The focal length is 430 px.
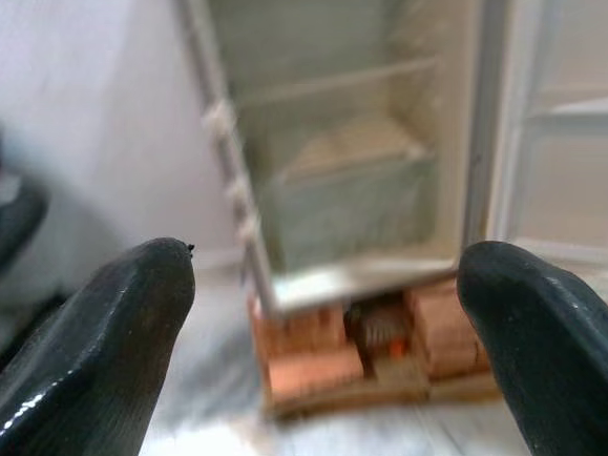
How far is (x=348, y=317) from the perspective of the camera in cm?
101.5

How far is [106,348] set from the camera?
0.062 metres

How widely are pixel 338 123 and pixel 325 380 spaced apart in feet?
1.841

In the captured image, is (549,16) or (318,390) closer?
(549,16)

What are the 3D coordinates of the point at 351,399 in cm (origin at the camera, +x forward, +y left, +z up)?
(89.3, -9.9, -36.1)

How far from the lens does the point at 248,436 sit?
894 millimetres

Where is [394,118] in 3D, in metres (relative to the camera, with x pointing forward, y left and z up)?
(0.940, -0.197, 0.240)

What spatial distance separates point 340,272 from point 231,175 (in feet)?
1.130

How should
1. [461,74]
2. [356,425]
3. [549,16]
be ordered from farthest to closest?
[356,425] > [461,74] > [549,16]

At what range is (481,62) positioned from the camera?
0.659m

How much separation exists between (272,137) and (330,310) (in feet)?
1.301

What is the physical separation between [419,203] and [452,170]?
0.112m

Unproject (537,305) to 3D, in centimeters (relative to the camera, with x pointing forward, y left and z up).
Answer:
(7.1, -3.9, -1.3)

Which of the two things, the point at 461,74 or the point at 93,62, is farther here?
the point at 93,62

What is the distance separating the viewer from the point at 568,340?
65 mm

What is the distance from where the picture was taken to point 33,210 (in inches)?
36.46

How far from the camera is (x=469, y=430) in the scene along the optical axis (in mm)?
840

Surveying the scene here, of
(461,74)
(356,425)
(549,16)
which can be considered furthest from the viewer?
(356,425)

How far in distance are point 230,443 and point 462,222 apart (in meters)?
0.659

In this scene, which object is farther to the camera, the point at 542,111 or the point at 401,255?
the point at 401,255

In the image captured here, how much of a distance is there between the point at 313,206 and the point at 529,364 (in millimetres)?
789

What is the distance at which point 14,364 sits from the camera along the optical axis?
0.061 meters

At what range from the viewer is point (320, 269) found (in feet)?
3.060
